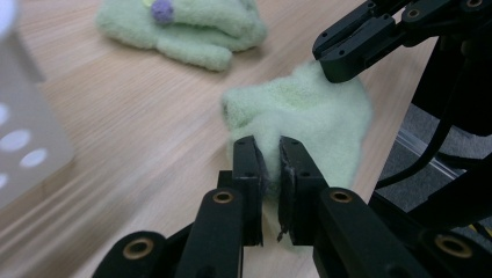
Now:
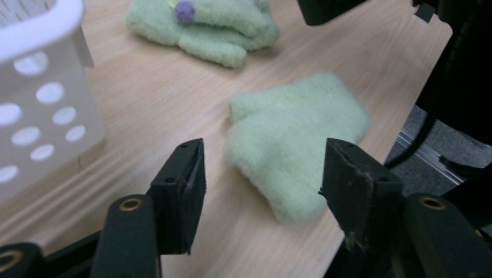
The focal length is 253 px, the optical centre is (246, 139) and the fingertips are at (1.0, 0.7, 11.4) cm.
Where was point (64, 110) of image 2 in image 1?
[14, 134]
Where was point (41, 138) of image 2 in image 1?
out of view
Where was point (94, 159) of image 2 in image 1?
[62, 184]
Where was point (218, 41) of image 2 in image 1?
[201, 42]
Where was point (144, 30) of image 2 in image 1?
[117, 33]
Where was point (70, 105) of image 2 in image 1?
[20, 128]
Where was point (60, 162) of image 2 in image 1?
[20, 191]
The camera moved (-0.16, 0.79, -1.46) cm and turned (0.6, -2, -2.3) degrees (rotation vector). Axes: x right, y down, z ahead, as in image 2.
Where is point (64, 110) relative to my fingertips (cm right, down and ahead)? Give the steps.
Match in image 1: (14, 134)
Lens distortion: small
Without the rotation = (14, 134) rotated by (-0.6, 2, 2.3) degrees = (30, 128)
Shift in x = 30 - 64 = -34 px
Pixels from centre = 30 - 246 = -216 px
Depth = (focal length × move right - pixels from centre × move ahead) / shift = (253 × (-0.16) - (-216) × (-1.46)) / (-34) = (-40.48 - 315.36) / (-34) = -355.84 / (-34) = 10.5 cm
Right of the camera = (x - centre x) × depth / focal length = (64 - 246) × 10.5 / 253 = -7.6 cm
Down from the camera = (y - centre y) × depth / focal length = (110 - 139) × 10.5 / 253 = -1.2 cm
From the fingertips = (right, down, depth) - fingertips = (-7.6, -1.2, 10.5) - (1.0, 0.7, 11.4) = (-8.6, -1.9, -0.9) cm
Between the fingers? no
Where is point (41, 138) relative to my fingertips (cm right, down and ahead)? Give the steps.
Match in image 1: out of view, so can't triangulate
Depth by eye ≈ 10.4 cm
Right of the camera = (x - centre x) × depth / focal length = (41 - 246) × 10.4 / 253 = -8.4 cm
Down from the camera = (y - centre y) × depth / focal length = (138 - 139) × 10.4 / 253 = 0.0 cm
From the fingertips = (right, down, depth) - fingertips = (-8.4, 0.0, 10.4) - (1.0, 0.7, 11.4) = (-9.4, -0.7, -1.0) cm
Between the fingers? no
